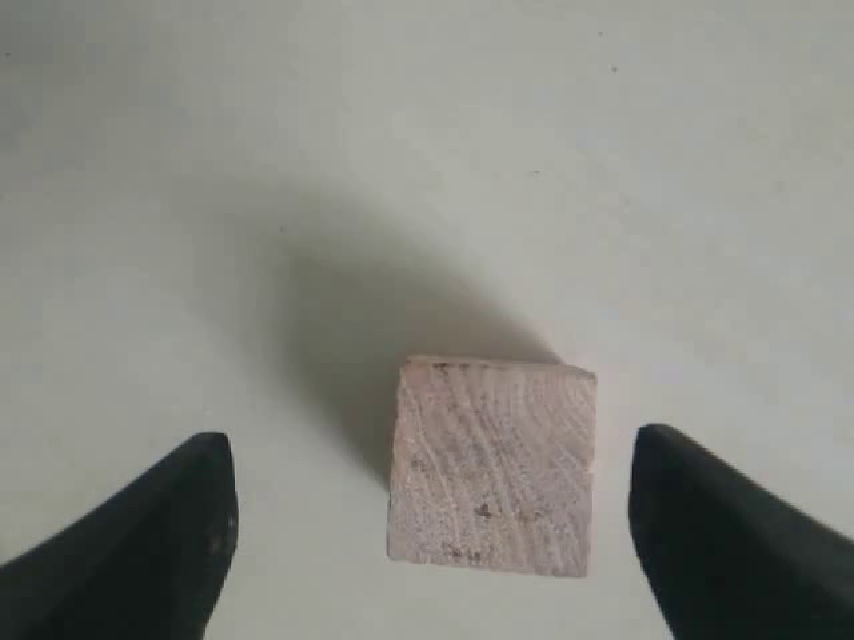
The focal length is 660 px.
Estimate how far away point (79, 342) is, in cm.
23.2
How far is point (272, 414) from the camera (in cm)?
22.5
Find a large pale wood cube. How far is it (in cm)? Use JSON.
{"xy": [494, 436], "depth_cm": 16.3}
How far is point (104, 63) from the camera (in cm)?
23.9
